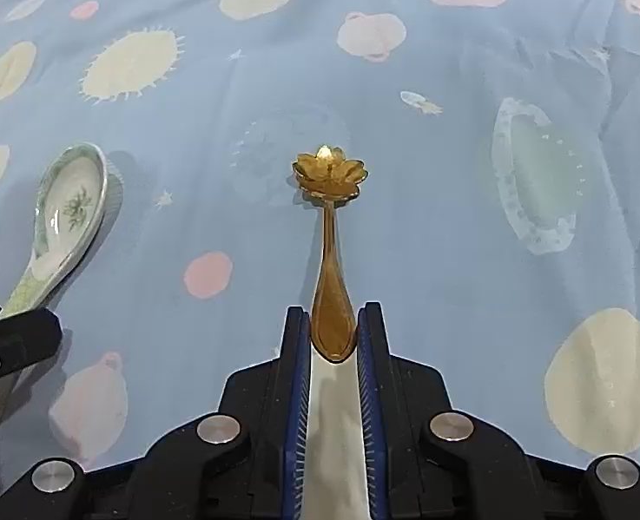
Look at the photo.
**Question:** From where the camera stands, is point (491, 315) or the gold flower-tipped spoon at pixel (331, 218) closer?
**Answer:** Point (491, 315).

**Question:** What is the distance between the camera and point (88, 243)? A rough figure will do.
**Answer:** Roughly 21 cm.

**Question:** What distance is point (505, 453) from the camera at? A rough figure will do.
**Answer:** Roughly 7 cm.

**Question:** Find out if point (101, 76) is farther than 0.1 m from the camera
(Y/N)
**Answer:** Y.

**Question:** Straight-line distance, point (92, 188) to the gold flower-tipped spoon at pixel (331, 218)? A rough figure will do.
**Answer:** Roughly 11 cm.

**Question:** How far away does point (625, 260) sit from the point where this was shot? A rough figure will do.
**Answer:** Roughly 17 cm.

